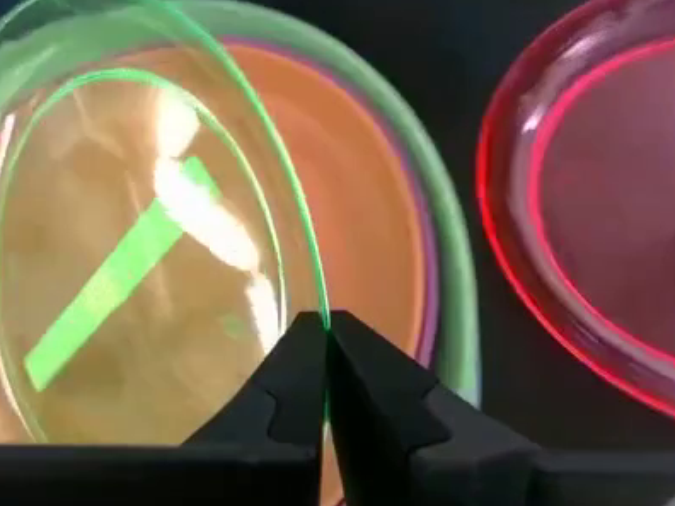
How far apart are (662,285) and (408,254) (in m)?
0.076

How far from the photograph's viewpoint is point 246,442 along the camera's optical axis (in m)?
0.058

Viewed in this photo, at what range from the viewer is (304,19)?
0.245 m

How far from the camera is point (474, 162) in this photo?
0.677 feet

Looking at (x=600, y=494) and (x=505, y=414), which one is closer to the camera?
(x=600, y=494)

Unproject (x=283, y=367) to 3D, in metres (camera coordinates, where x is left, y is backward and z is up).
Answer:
(0.008, -0.079, -0.016)

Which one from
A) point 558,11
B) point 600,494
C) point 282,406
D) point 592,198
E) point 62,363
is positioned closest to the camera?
point 600,494

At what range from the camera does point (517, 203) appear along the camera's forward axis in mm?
193

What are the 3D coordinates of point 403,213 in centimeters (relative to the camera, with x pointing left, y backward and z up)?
(-2.1, -18.4, 1.3)

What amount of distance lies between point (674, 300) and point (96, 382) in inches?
6.98

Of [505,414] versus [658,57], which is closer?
[505,414]

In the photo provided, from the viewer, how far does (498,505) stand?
0.044 metres

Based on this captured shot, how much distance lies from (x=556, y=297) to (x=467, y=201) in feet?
0.145

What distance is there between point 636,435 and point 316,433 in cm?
14.2

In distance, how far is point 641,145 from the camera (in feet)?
0.645

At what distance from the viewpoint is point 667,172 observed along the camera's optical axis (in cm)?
19.2

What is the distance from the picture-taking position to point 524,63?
0.201 m

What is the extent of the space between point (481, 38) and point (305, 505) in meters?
0.222

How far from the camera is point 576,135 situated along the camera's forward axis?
7.93 inches

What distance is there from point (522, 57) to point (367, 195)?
0.075 meters

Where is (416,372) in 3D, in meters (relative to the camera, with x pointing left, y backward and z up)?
(-0.011, -0.081, -0.017)

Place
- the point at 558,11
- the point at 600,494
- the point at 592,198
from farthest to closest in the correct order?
the point at 558,11 → the point at 592,198 → the point at 600,494
